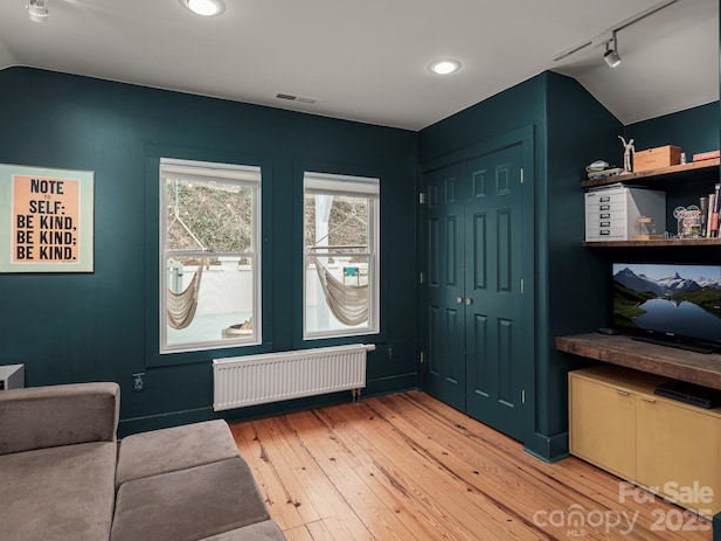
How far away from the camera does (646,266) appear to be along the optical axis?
2.73 metres

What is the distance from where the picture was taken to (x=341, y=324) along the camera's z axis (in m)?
4.02

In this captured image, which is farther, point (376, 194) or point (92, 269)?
point (376, 194)

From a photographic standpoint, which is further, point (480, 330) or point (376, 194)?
point (376, 194)

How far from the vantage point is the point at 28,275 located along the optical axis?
2.87 metres

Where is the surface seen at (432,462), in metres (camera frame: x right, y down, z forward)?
(0.48, 1.27, 2.81)

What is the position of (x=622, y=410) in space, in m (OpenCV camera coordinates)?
(1.58, 0.85, 2.54)

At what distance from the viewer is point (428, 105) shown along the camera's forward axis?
139 inches

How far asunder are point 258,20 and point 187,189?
5.14ft

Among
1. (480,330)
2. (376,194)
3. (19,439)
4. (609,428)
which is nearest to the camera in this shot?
(19,439)

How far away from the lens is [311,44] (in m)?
2.53

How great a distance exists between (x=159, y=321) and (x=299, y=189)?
5.11ft

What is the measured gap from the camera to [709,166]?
2255 mm

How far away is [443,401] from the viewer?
3.90m

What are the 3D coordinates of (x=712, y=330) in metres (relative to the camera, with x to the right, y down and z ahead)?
(2.00, 0.34, 2.38)

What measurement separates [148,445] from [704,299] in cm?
312

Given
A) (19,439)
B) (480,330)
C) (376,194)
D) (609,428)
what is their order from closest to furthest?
(19,439)
(609,428)
(480,330)
(376,194)

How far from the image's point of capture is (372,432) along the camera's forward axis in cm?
328

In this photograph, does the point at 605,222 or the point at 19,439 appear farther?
the point at 605,222

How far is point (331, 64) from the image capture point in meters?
2.79

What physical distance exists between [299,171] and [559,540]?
3119 mm

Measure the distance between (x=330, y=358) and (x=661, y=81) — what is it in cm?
312

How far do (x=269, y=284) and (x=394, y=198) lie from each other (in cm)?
148
